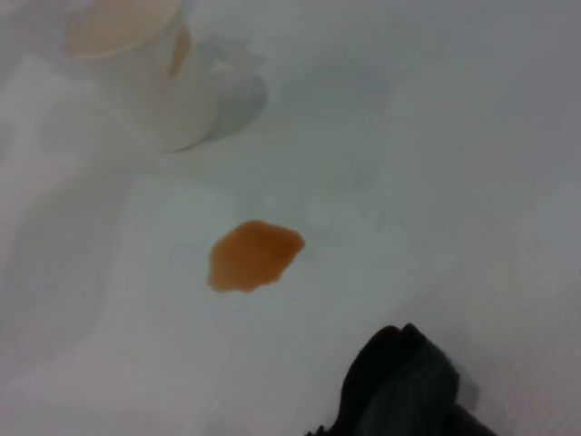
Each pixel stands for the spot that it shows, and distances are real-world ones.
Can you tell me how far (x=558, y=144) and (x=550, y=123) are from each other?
0.01 meters

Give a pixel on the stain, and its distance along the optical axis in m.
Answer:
[254, 256], 0.280 m

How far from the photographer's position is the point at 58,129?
40.1 centimetres

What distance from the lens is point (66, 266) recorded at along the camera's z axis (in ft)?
1.03

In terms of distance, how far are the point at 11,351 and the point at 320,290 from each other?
166 mm

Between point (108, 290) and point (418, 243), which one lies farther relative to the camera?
point (108, 290)

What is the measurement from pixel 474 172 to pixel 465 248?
0.148 ft

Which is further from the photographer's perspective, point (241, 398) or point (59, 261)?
point (59, 261)

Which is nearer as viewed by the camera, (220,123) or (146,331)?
(146,331)

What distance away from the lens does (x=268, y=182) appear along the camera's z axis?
0.31m

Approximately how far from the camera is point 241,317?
0.26 meters

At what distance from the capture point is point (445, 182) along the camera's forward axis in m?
0.27

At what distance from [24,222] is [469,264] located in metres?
0.27

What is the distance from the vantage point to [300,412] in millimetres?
225

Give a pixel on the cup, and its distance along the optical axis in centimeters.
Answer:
(146, 64), 29.6 centimeters

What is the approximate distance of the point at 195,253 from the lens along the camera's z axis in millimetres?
293

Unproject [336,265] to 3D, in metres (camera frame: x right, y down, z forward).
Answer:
(0.019, 0.022, 0.263)

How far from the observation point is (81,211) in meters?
0.34

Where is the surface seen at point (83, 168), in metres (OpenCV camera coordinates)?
(-0.141, -0.034, 0.365)
